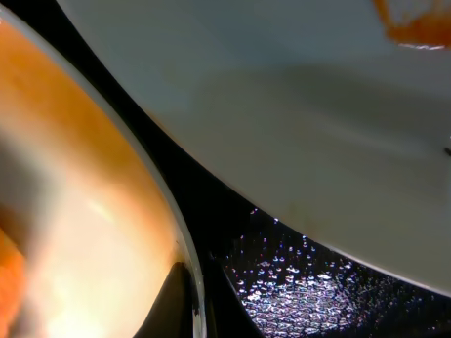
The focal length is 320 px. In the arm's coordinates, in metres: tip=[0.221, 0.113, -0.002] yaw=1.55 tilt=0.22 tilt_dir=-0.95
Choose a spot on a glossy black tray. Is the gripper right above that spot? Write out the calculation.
Glossy black tray: at (299, 283)
Where the gripper would land: (193, 262)
Error right in the image ≈ 0.034 m
Error up in the image ≈ -0.002 m
Image right, in the arm's axes = (cos(yaw), sin(yaw)) = (cos(1.55), sin(1.55)) = (0.021, 1.000)
Image up, in the arm's axes = (-sin(yaw), cos(yaw)) = (-1.000, 0.021)
Move = error right · image right + error up · image up = 0.034 · (0.021, 1.000) + (-0.002) · (-1.000, 0.021) = (0.003, 0.034) m
Target = tip + move = (0.221, 0.113) + (0.003, 0.034) = (0.224, 0.147) m
Length of the move = √(0.003² + 0.034²) = 0.034 m
Lined up (within 0.02 m)? 0.034 ≥ 0.02, so no
